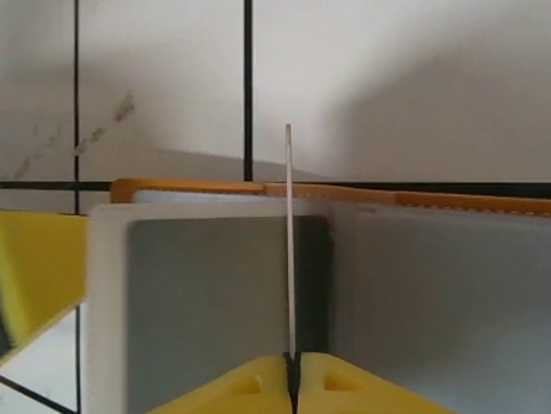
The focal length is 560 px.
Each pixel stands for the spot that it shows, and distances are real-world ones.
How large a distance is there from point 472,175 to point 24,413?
249 mm

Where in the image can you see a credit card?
(287, 221)

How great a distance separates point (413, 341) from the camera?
0.131 m

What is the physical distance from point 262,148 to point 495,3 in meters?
0.077

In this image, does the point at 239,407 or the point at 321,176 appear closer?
the point at 239,407

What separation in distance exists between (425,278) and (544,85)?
0.050 meters

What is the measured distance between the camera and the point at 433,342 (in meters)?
0.128

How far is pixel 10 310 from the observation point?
5.49 inches

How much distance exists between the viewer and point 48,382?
0.260 metres

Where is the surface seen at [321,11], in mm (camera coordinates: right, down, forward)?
(13, -55, 155)

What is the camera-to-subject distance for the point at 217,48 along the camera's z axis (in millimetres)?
182

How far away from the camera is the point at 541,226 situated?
112mm

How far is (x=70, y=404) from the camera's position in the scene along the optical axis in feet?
0.814

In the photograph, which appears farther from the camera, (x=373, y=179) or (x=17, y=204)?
(x=17, y=204)

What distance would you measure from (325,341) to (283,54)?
0.083 metres

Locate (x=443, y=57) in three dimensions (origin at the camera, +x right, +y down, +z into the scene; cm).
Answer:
(4.1, -3.6, 13.3)

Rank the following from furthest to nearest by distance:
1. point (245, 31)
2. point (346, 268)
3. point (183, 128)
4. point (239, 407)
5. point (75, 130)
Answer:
point (75, 130), point (183, 128), point (245, 31), point (346, 268), point (239, 407)

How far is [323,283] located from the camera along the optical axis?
0.144 metres
